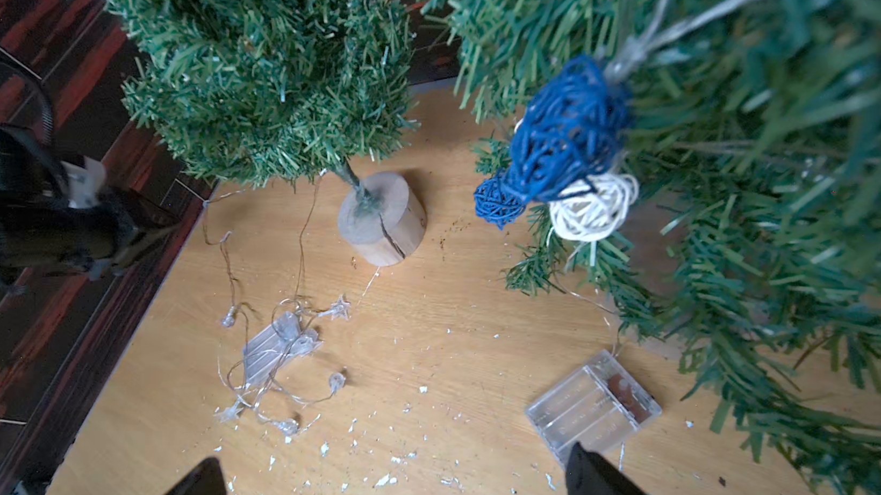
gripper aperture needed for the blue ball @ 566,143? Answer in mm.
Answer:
22 mm
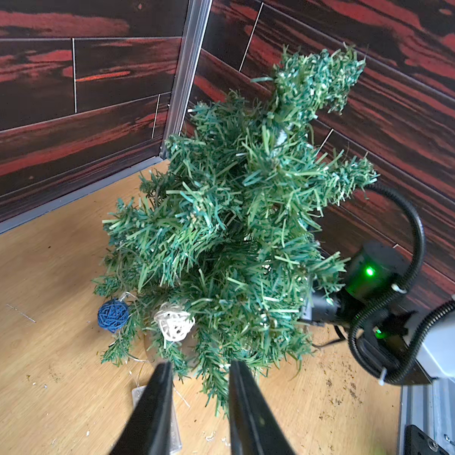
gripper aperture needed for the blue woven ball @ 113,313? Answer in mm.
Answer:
29 mm
